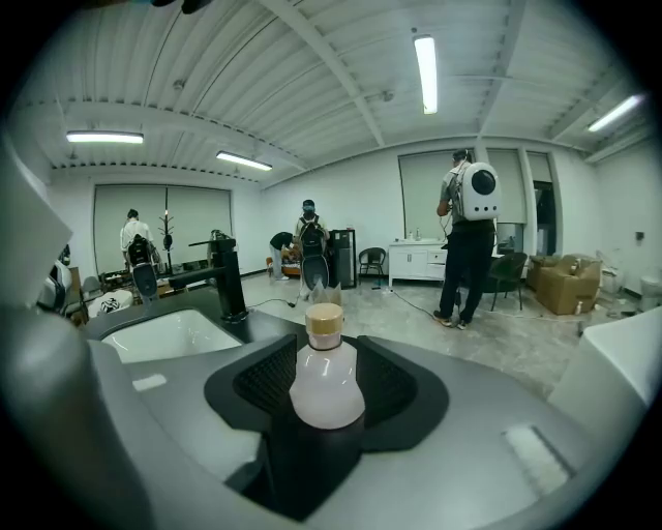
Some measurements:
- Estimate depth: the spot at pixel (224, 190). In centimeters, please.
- Somewhere near 360.5 centimeters.
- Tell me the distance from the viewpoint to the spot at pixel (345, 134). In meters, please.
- Roughly 2.405 meters from the viewpoint.
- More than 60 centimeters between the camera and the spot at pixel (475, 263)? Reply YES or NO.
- YES
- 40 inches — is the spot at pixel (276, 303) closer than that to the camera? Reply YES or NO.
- NO
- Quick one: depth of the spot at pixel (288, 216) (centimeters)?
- Looks like 409.9 centimeters.
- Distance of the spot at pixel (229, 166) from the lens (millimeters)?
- I'd estimate 2994 millimeters.
